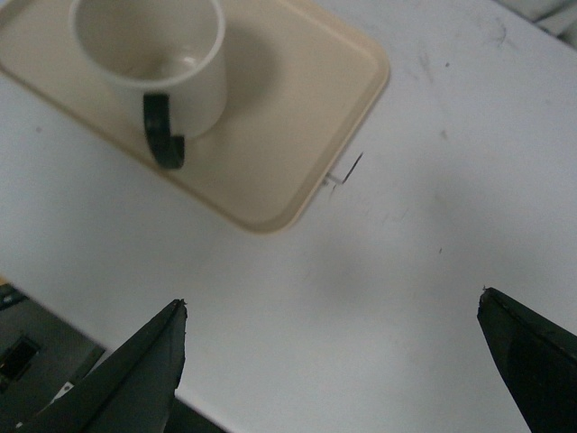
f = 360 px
To grab the handle, should the operator jog the gripper to the right or left, as seen in the camera image?
Options: right | left
left
If the image gets a direction arrow showing which way the handle must move to reach the gripper, does it point right or left?
Options: left | right
right
If you counted objects on each side of the photo's vertical midline, which side's count, right or left, would leave out the mug?
Options: left | right
right
